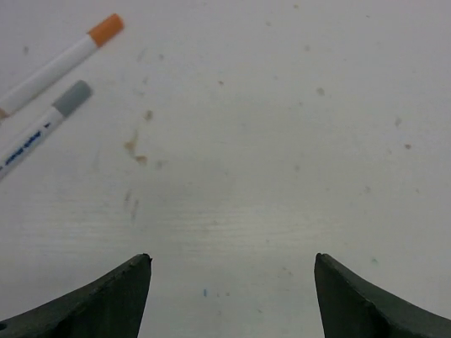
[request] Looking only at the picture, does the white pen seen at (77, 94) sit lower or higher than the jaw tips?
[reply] higher
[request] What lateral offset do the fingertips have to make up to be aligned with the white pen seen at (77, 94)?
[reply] 13.0 centimetres left
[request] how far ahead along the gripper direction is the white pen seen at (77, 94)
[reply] approx. 15.3 centimetres
